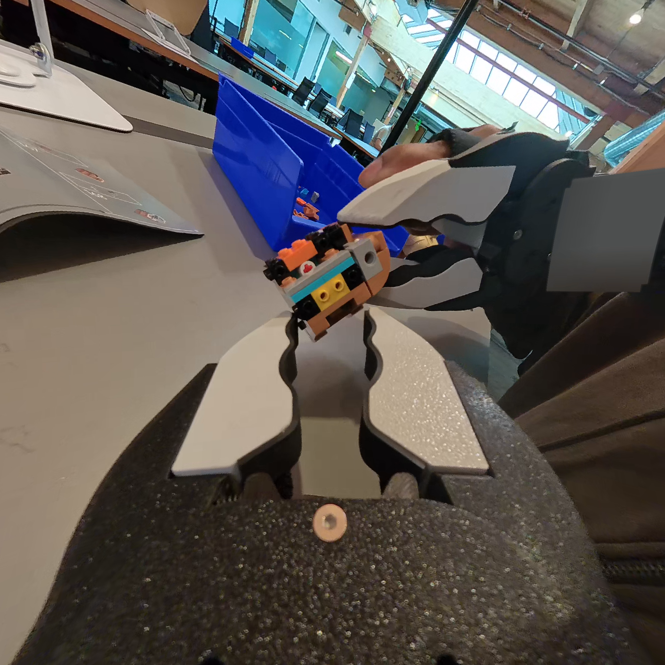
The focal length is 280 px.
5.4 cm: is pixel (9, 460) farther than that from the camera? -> Yes
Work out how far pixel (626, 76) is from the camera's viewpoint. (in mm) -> 3610 mm
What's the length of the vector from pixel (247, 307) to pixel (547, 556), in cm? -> 23.2 cm
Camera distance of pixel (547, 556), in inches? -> 1.9 in
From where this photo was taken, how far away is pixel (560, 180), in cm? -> 14.8 cm
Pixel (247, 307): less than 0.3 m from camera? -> Yes
